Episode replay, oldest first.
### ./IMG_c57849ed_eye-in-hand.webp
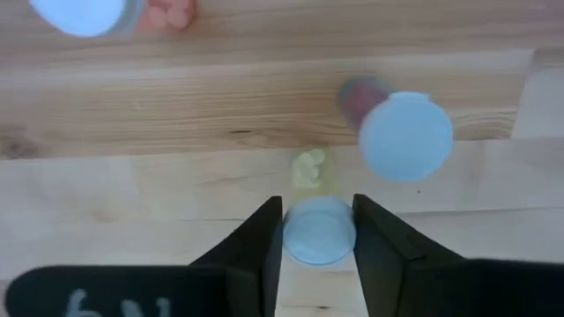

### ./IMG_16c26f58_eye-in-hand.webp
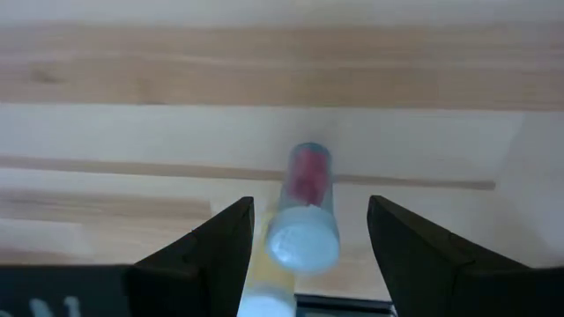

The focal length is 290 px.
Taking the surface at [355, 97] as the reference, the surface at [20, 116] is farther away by 0.031 m.
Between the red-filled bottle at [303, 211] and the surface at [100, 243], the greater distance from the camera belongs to the surface at [100, 243].
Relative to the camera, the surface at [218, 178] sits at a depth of 0.163 m.
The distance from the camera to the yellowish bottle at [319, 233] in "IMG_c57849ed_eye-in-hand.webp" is 0.090 m.
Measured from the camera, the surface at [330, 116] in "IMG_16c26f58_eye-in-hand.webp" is 0.136 m away.
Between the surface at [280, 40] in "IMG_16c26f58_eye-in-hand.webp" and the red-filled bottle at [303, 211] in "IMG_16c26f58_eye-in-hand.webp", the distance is 0.074 m.
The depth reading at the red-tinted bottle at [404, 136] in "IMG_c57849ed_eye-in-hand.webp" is 0.081 m.
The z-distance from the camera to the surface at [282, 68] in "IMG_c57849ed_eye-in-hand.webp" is 0.133 m.
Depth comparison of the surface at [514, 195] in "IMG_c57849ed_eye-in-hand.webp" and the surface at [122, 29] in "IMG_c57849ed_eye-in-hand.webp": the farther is the surface at [514, 195] in "IMG_c57849ed_eye-in-hand.webp".
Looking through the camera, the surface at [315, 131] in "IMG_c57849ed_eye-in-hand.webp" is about 0.144 m away.
